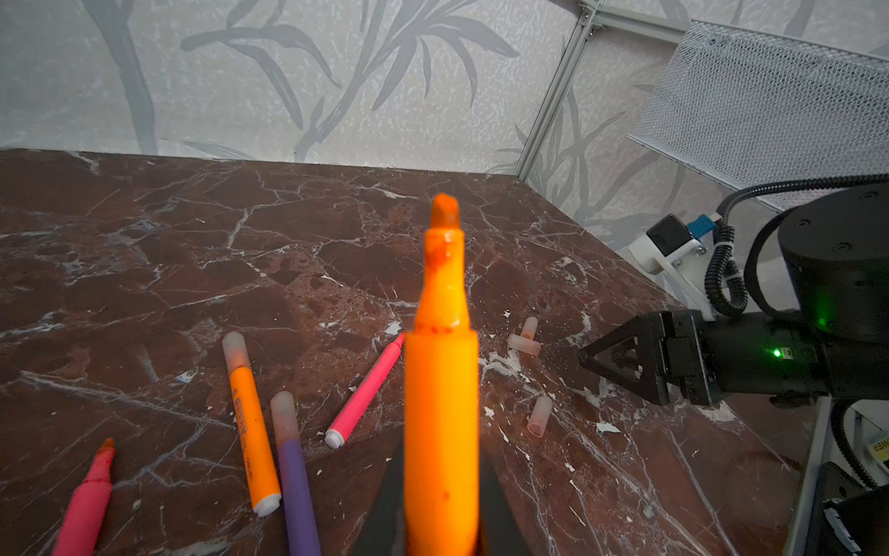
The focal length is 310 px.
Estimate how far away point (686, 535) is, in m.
0.266
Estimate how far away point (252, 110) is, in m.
0.494
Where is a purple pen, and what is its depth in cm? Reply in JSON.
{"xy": [288, 448], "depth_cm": 21.1}
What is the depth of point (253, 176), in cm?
46.5
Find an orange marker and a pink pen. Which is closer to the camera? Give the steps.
Orange marker: pixel (442, 340), depth ~ 5.8 cm
Pink pen: pixel (341, 429), depth ~ 22.9 cm
Compare the depths: 5.8 < 22.9
Answer: orange marker
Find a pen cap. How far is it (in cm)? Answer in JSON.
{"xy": [233, 342], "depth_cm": 25.5}
